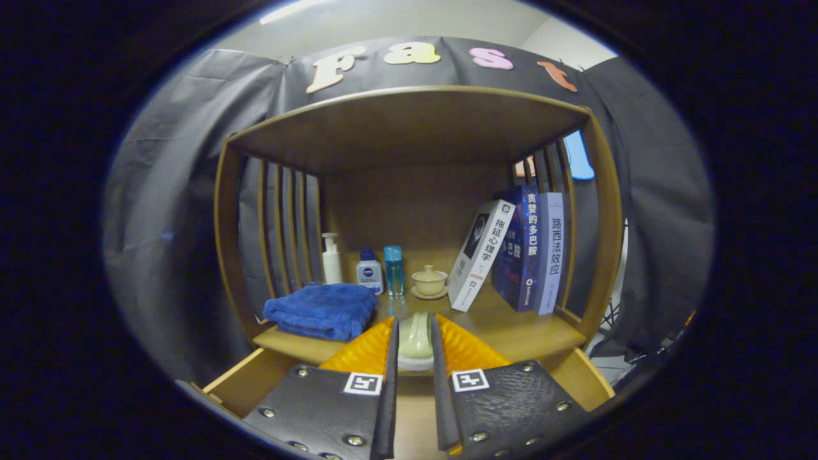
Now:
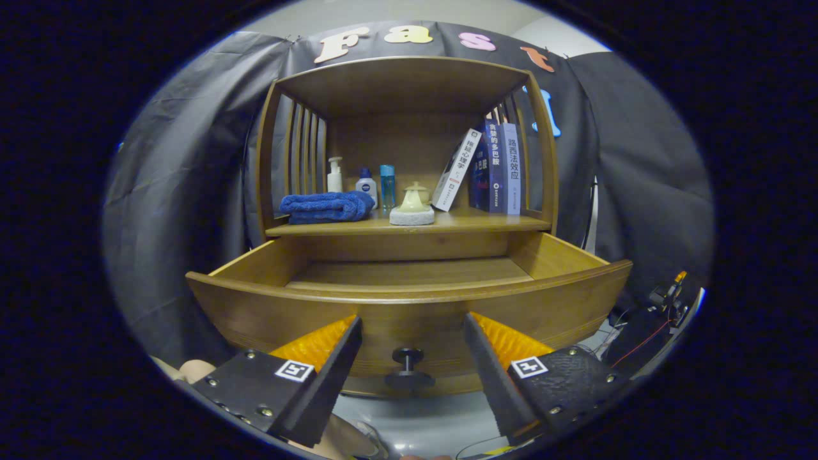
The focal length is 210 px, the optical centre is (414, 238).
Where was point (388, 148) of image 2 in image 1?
[396, 213]
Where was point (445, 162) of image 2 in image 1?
[464, 234]
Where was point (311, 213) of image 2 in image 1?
[298, 328]
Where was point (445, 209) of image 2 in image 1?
[463, 310]
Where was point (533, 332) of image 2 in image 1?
out of view
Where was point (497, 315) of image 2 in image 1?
out of view
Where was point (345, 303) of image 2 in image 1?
out of view
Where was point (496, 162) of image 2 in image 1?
[532, 252]
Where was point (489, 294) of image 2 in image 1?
out of view
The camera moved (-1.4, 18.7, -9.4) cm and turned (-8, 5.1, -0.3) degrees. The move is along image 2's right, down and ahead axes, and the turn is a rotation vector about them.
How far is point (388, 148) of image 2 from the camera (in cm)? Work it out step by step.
Match in image 1: (396, 213)
Lens distortion: too large to triangulate
Estimated depth ≈ 62.4 cm
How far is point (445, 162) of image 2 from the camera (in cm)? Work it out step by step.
Match in image 1: (464, 234)
Lens distortion: too large to triangulate
Estimated depth ≈ 63.9 cm
